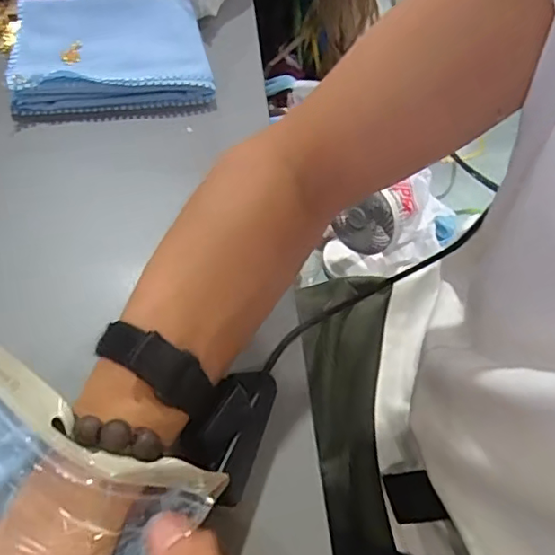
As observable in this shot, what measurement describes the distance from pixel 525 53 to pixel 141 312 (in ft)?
0.74

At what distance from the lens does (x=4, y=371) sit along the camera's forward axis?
291mm

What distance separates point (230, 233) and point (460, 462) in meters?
0.20

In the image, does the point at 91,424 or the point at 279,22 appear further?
the point at 279,22

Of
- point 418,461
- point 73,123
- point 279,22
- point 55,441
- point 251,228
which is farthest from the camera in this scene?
point 279,22

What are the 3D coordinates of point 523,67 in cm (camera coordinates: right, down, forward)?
(11.4, -9.9, 26.3)

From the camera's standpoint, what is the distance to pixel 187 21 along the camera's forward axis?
21.71 inches

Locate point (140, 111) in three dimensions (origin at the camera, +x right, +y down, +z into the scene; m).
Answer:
(-0.132, -0.159, 0.499)

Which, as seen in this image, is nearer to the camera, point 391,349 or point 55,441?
point 55,441

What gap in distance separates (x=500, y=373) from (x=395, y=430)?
6.43 inches

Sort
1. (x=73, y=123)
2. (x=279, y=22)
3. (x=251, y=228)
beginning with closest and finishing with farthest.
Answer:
(x=251, y=228)
(x=73, y=123)
(x=279, y=22)

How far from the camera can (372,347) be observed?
1.765ft

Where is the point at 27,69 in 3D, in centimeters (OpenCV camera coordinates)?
(-23.2, -19.2, 46.3)

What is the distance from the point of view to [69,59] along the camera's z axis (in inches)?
19.31

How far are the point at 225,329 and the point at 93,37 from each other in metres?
0.38

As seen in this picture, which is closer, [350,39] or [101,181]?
[101,181]

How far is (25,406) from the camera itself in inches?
10.82

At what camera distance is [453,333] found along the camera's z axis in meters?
0.41

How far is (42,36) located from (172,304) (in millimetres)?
381

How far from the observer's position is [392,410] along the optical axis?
1.554ft

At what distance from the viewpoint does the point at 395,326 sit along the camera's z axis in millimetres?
514

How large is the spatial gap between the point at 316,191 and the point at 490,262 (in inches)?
4.57

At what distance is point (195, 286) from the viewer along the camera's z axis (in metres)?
0.29
